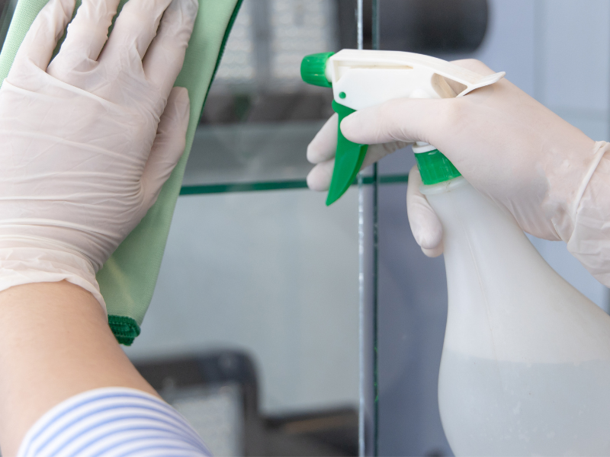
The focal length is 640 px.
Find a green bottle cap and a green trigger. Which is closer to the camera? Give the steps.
Green bottle cap: at (435, 167), depth ≈ 42.0 cm
Green trigger: at (345, 158), depth ≈ 47.1 cm
Comparison: 42.0 < 47.1
Answer: green bottle cap
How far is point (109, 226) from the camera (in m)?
0.46
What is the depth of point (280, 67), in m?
0.61
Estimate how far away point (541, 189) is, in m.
0.42
